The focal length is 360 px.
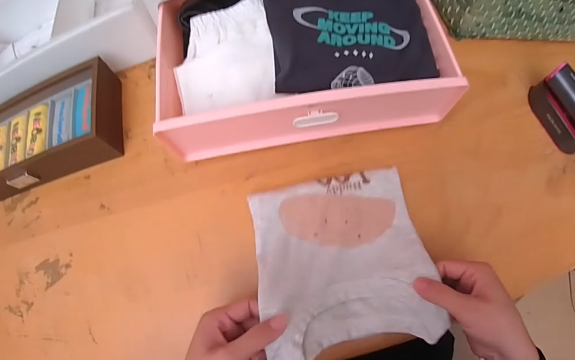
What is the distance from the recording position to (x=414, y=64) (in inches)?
13.89

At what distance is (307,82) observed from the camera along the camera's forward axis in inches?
13.65

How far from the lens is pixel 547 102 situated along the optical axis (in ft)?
1.276

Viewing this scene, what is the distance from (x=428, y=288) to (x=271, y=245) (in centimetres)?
16.3

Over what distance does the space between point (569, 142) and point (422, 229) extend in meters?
0.268

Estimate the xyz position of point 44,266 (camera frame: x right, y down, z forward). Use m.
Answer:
(-0.335, 0.113, 0.390)

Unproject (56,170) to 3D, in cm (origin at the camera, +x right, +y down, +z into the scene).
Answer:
(-29.5, -1.5, 38.1)

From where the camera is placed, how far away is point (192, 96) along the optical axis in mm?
368

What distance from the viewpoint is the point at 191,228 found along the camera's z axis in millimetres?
398

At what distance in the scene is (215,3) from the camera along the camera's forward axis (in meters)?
0.397

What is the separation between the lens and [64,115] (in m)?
0.402

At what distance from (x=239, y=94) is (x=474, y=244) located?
32.4 centimetres

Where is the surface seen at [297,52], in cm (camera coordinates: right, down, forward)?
(0.8, -13.1, 34.6)

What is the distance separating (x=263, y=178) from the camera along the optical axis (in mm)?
412

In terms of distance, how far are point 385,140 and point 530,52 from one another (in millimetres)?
312

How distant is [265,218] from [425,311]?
0.191 metres

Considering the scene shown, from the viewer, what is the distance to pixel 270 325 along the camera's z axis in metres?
0.282

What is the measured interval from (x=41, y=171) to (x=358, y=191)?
15.59 inches
